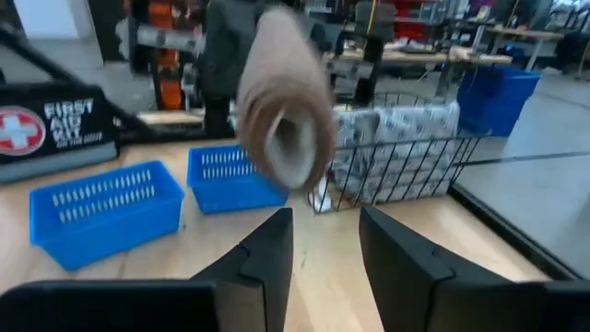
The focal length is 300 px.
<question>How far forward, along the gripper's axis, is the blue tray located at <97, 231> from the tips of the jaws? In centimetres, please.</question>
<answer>17.5</answer>
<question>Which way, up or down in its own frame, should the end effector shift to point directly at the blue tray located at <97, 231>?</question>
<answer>down</answer>
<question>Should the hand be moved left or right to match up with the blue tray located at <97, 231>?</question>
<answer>left</answer>
